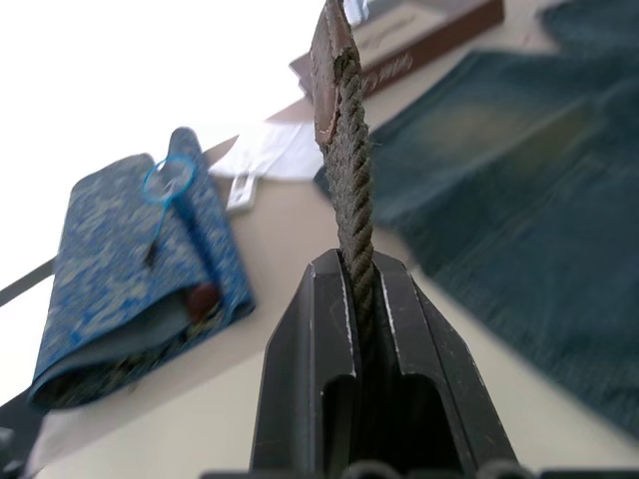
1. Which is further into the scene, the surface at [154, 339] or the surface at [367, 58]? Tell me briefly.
The surface at [367, 58].
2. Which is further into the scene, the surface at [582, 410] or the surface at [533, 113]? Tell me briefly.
The surface at [533, 113].
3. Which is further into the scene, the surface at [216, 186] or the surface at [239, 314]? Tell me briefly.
The surface at [216, 186].
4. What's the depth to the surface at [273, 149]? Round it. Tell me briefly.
Maybe 19 inches.
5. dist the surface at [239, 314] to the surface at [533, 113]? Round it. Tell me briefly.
Somewhere around 12 inches.
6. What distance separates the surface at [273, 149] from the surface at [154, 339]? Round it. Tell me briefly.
Close to 10 inches.
